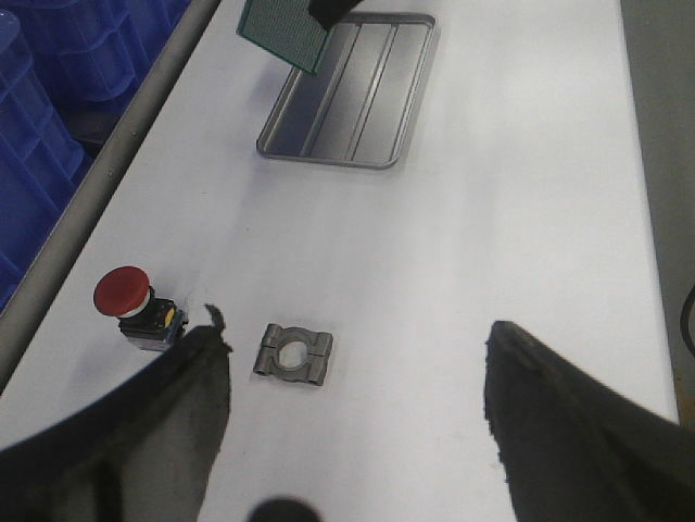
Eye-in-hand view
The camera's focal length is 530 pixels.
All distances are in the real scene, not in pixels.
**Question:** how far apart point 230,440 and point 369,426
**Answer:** 98 mm.

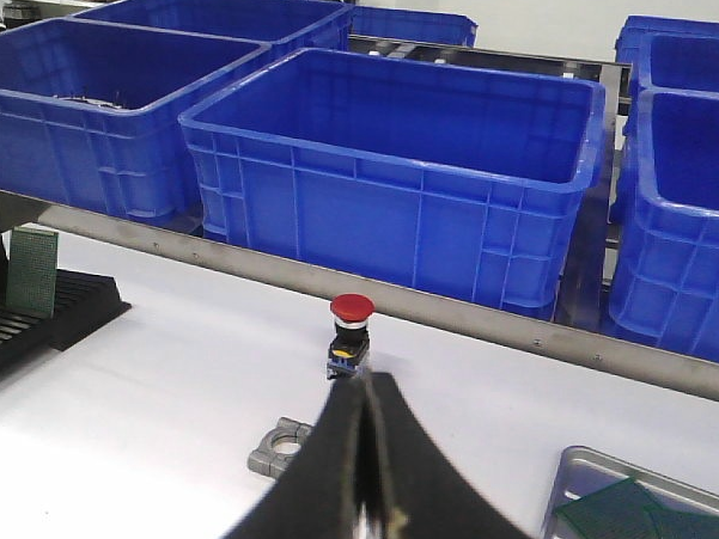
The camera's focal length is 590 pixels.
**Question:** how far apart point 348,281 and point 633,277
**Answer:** 283 mm.

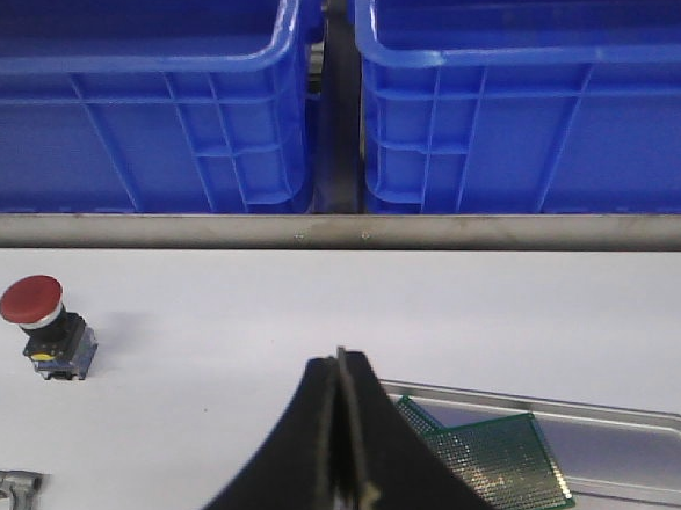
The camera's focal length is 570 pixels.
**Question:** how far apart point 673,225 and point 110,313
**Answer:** 449 mm.

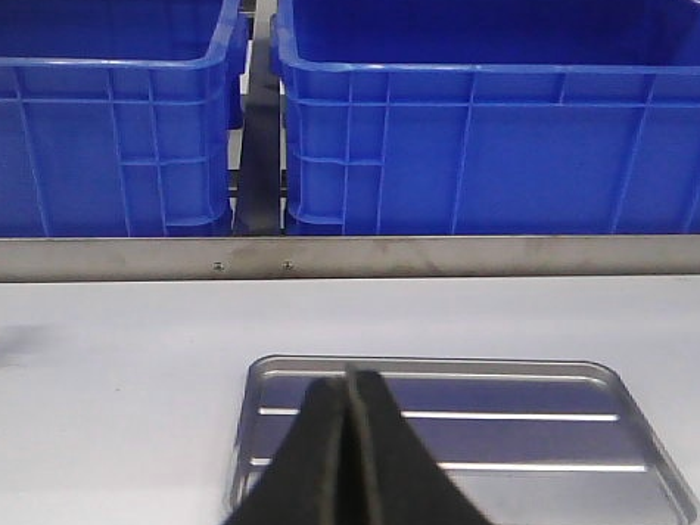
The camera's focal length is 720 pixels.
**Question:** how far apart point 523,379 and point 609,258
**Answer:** 198 mm.

